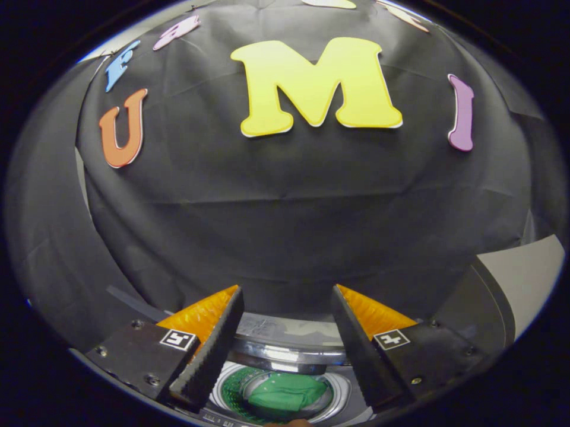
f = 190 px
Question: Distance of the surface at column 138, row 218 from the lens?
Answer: 23.0 in

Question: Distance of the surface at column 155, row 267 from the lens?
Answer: 28.4 in

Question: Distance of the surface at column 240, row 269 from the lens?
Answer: 24.4 in

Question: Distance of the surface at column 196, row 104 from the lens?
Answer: 15.0 in

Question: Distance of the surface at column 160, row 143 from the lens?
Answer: 17.5 in

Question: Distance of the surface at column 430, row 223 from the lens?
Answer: 17.5 in

